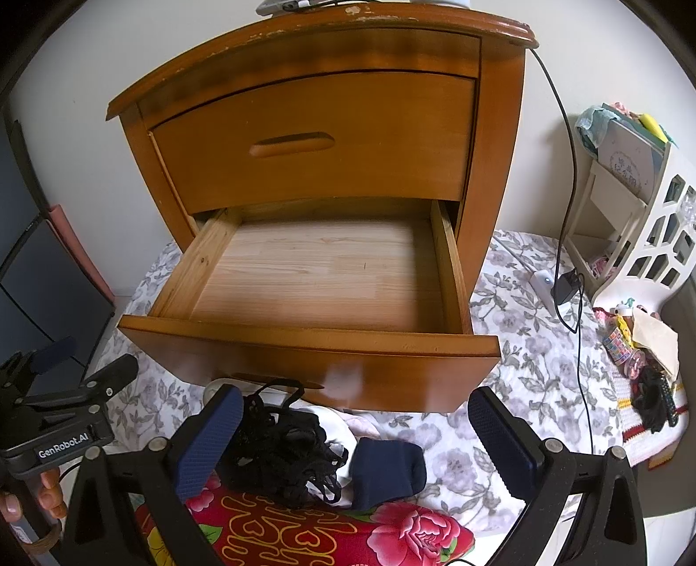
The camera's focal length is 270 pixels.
- Order the surface at 286,218 and the red flowered cloth @ 321,529 by distance to the camera: which is closest?
a. the red flowered cloth @ 321,529
b. the surface at 286,218
- a
- does the surface at 205,267 sit closer to the lens than the surface at 325,449 does
a. No
b. Yes
- a
- Based on this photo, what's the distance between the surface at 568,420 and the surface at 205,267?
a. 1041 mm
b. 675 mm
- b
- The surface at 568,420 — depth?
a. 316 mm
b. 144 mm
- a
- How far does the camera sit from the surface at 346,163?
a. 161 mm
b. 278 mm
- b
- How far from the camera would you say the surface at 149,354 is?
a. 261 mm
b. 38 mm
c. 137 mm
d. 72 mm
- a
